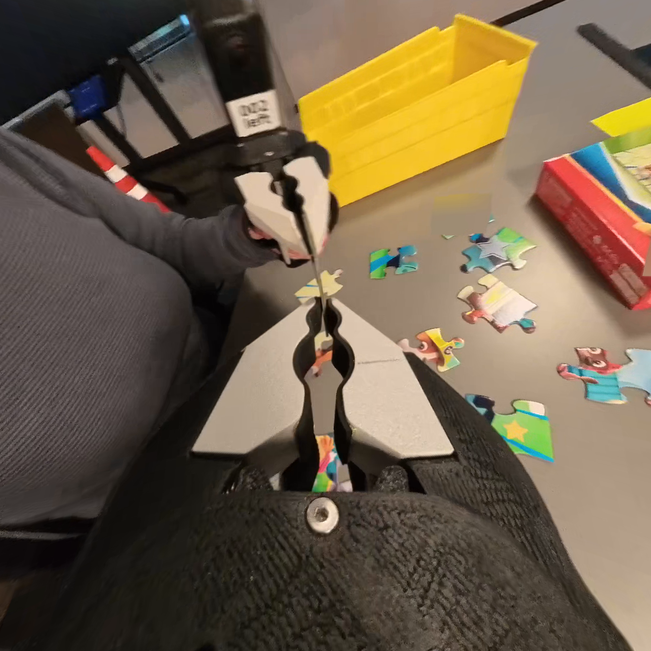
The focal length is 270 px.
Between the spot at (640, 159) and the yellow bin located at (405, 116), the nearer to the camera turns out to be the spot at (640, 159).
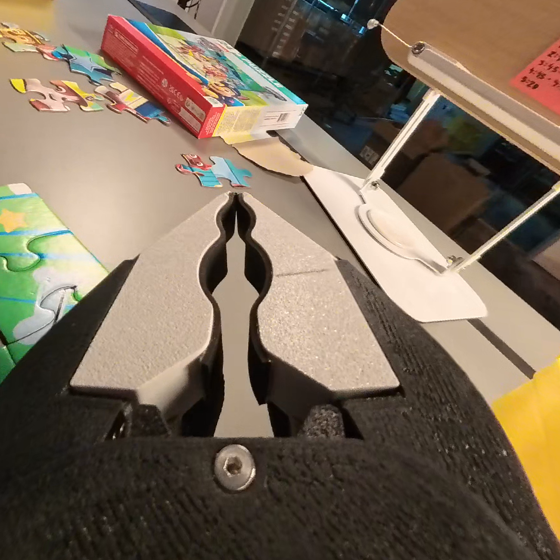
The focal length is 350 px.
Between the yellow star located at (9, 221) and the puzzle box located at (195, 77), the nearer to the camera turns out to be the yellow star.
